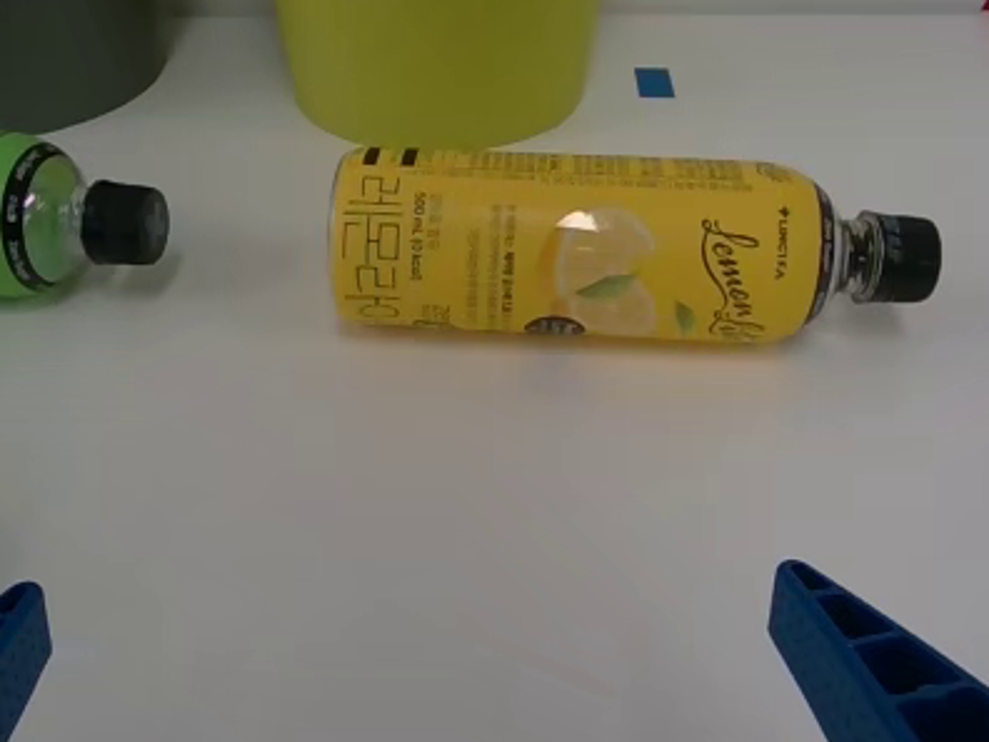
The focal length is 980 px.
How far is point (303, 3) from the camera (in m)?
0.46
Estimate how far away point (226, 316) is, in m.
0.38
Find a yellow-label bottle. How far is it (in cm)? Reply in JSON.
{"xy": [570, 246], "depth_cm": 32.3}
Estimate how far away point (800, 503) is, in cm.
29.8
